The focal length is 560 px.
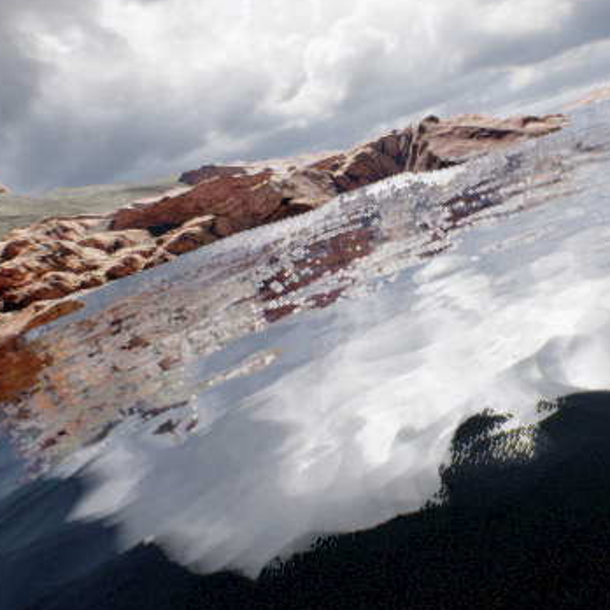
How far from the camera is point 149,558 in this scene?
52.8 feet

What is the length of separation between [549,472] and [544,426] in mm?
1997

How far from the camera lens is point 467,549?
1160 centimetres

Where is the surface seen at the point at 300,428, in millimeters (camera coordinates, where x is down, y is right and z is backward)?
(4305, -32, -20123)

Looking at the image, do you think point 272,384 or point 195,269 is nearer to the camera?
point 272,384

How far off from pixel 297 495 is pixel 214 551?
8.17ft

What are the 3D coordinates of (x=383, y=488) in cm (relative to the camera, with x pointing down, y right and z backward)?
(482, 212, -1485)

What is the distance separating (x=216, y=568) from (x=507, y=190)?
4961 centimetres

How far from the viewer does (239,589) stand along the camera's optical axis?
529 inches

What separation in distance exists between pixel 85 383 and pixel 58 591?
2275cm

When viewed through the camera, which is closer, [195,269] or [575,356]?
[575,356]

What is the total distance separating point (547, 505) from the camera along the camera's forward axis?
38.6 ft

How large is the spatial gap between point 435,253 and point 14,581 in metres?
29.4

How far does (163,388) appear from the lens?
30.5 m

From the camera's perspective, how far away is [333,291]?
38186mm

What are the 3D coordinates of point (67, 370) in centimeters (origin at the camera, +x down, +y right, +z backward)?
(456, -1640, -4328)

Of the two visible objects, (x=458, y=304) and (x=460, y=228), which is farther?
(x=460, y=228)

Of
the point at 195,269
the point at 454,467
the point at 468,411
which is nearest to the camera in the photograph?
the point at 454,467

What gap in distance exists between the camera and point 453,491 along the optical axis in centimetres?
1353

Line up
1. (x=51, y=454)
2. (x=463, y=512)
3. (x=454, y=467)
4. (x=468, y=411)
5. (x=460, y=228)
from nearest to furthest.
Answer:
(x=463, y=512) → (x=454, y=467) → (x=468, y=411) → (x=51, y=454) → (x=460, y=228)

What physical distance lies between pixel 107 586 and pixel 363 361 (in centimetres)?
1211

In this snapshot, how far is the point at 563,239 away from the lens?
1208 inches

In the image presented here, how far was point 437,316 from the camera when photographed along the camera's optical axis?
85.4 feet
